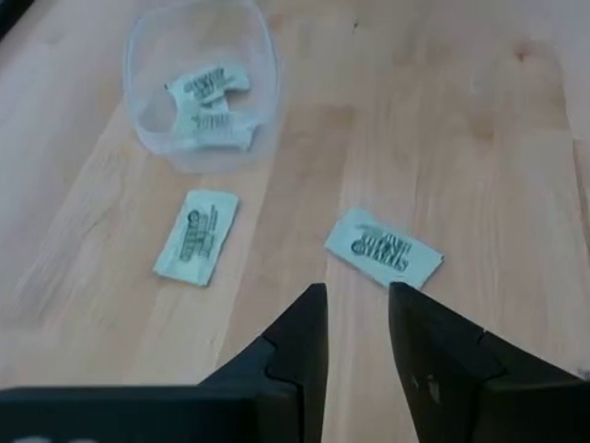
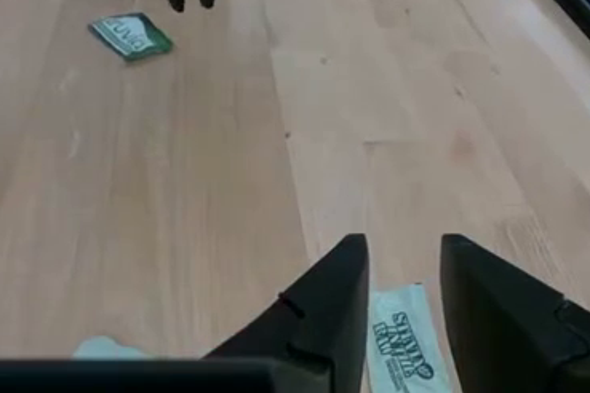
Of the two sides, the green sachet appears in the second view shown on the left.
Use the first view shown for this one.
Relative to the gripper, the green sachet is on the right.
